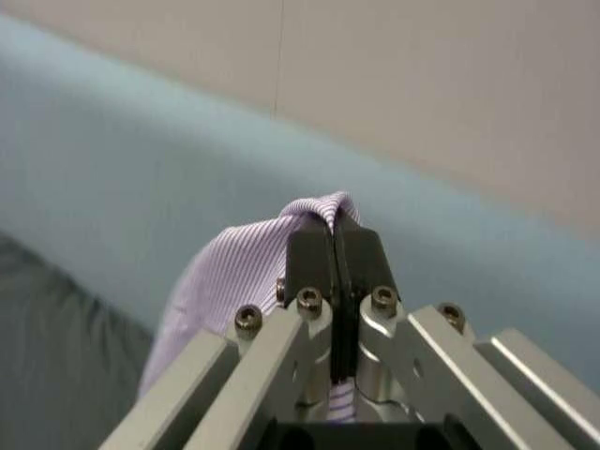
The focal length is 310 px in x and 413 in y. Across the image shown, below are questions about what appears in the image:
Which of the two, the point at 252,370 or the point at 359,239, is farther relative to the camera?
the point at 359,239

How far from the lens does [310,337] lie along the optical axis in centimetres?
8.9

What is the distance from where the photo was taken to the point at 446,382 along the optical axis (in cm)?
6.8

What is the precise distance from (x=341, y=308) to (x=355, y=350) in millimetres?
12

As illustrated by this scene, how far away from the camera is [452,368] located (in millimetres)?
66

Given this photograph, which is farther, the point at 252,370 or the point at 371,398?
the point at 371,398

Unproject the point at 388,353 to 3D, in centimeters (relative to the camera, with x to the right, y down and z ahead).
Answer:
(2.7, 2.8, 9.0)

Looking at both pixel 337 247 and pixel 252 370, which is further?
pixel 337 247

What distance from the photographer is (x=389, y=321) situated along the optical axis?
0.091 m

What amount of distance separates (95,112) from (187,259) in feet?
0.817

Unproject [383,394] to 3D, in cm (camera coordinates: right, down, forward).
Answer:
(2.7, 4.0, 9.6)

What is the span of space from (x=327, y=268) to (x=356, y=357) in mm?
25

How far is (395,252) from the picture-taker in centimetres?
40.1

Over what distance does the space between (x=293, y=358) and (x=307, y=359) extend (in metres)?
0.010

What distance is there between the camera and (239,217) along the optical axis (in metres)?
0.462

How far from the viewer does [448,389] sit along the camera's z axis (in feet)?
0.221

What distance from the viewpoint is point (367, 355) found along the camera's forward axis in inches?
3.71
